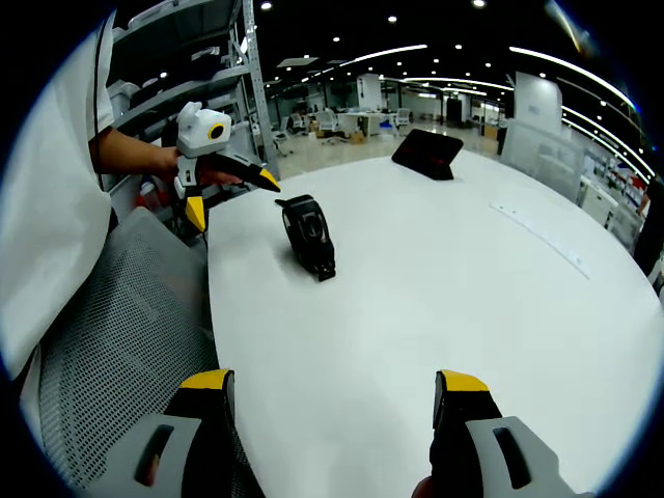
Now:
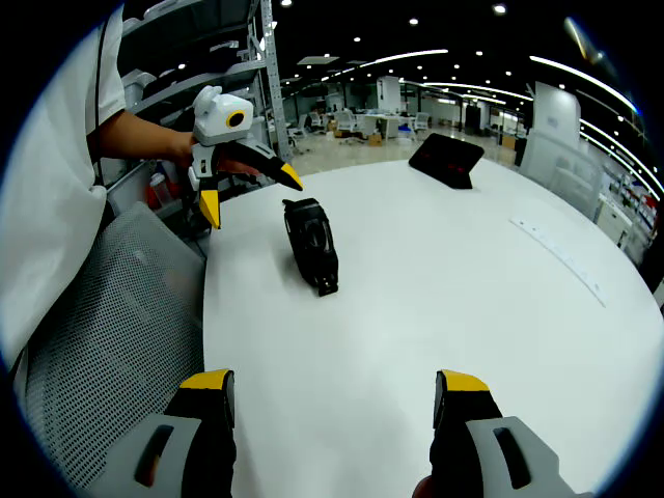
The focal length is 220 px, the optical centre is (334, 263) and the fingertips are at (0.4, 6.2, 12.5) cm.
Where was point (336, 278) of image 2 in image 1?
[334, 264]
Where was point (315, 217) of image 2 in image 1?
[312, 210]
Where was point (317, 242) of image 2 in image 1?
[315, 232]
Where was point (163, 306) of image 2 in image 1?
[170, 306]
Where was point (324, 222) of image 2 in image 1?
[319, 215]
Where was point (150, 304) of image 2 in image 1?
[159, 304]
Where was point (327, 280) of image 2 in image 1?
[325, 267]
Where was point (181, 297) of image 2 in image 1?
[185, 297]
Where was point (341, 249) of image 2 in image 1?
[335, 239]
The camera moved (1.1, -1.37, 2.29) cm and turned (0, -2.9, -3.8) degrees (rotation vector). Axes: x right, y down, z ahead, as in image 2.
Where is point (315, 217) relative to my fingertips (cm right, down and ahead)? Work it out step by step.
In image 1: (312, 210)
Lens distortion: too large to triangulate
Depth ≈ 23.9 cm
Right of the camera = (x − centre x) × depth ÷ focal length = (315 − 334) × 23.9 ÷ 220 = -2.1 cm
Down from the camera = (y − centre y) × depth ÷ focal length = (217 − 263) × 23.9 ÷ 220 = -5.0 cm
Offset = (right, down, depth) − fingertips = (-2.1, -5.0, 23.9) − (0.4, 6.2, 12.5) = (-2.5, -11.2, 11.4) cm
Would the fingertips close on that exact spot? no
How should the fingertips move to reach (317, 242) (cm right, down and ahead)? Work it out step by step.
In image 1: (315, 232)
Lens distortion: small
Without the rotation = (315, 232) rotated by (0, 2.9, 3.8) degrees = (328, 231)
Disparity in x = 328 − 317 = 11 px
Pixels from centre = 328 − 334 = -6 px
Depth = (focal length × move right − pixels from centre × move ahead) ÷ disparity = (220 × 1.1 − (-6) × 2.29) ÷ 11 = (242 − (-13.74)) ÷ 11 = 255.74 ÷ 11 = 23.2 cm
Right of the camera = (x − centre x) × depth ÷ focal length = (317 − 334) × 23.2 ÷ 220 = -1.8 cm
Down from the camera = (y − centre y) × depth ÷ focal length = (242 − 263) × 23.2 ÷ 220 = -2.2 cm
Offset = (right, down, depth) − fingertips = (-1.8, -2.2, 23.2) − (0.4, 6.2, 12.5) = (-2.2, -8.4, 10.7) cm
Would the fingertips close on that exact spot? no
